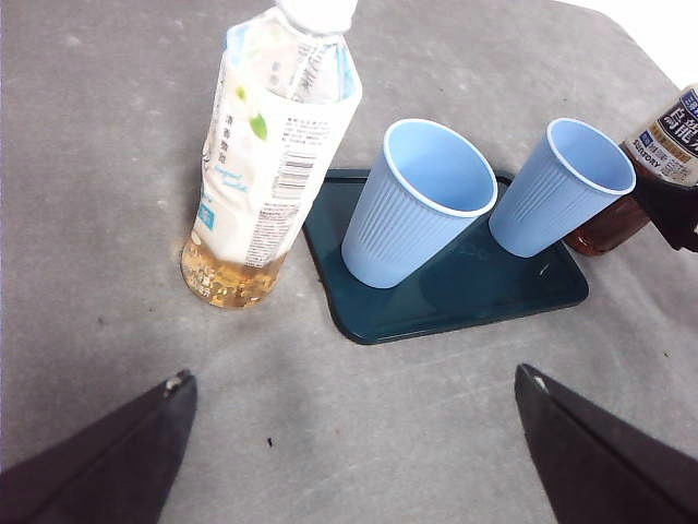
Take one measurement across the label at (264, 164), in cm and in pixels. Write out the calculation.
True size ~ 6.0 cm
Endpoints: (204, 148), (322, 181)
Size in pixels = sqrt((322 - 204)**2 + (181 - 148)**2) = 123 px
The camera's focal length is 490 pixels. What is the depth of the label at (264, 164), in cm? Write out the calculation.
Depth = focal length * true size / size in pixels = 490 * 6.0 / 123 = 23.9 cm
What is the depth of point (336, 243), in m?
0.39
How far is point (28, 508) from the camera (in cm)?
6.9
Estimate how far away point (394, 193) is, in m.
0.30
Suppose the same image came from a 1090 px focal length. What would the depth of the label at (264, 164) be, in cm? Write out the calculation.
Depth = focal length * true size / size in pixels = 1090 * 6.0 / 123 = 53.2 cm
